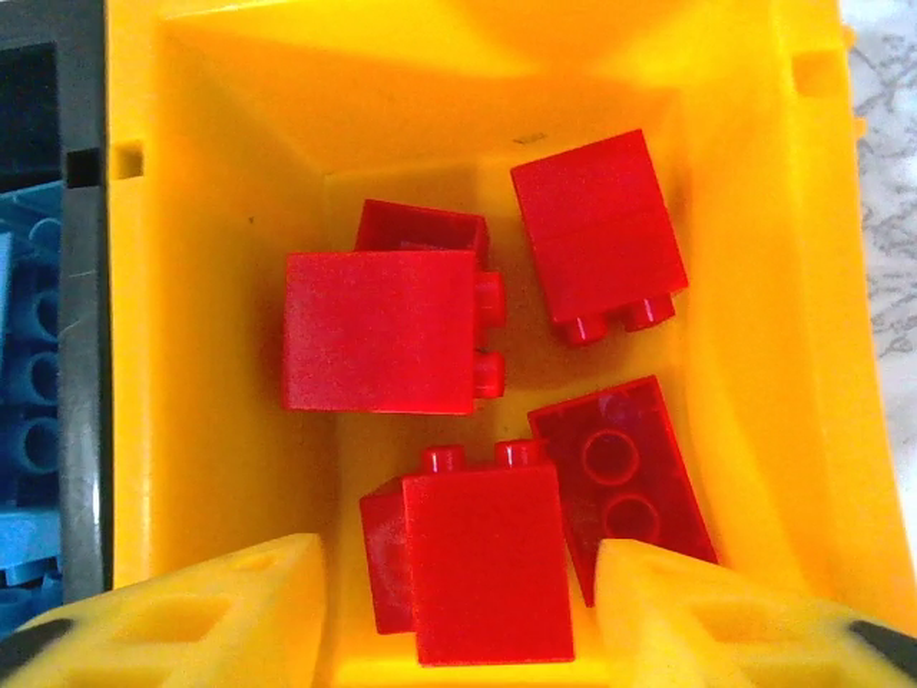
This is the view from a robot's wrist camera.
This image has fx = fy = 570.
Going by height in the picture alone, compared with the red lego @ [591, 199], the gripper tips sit lower.
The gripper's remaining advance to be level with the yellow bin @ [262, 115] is 6.5 centimetres.
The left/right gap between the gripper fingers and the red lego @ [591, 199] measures 2.9 centimetres right.
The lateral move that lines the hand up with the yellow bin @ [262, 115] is 4.5 centimetres left.
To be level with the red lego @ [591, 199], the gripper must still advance 6.2 centimetres.
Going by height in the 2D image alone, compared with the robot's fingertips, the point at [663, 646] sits lower.
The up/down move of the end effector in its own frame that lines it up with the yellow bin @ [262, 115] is 6.7 centimetres up.
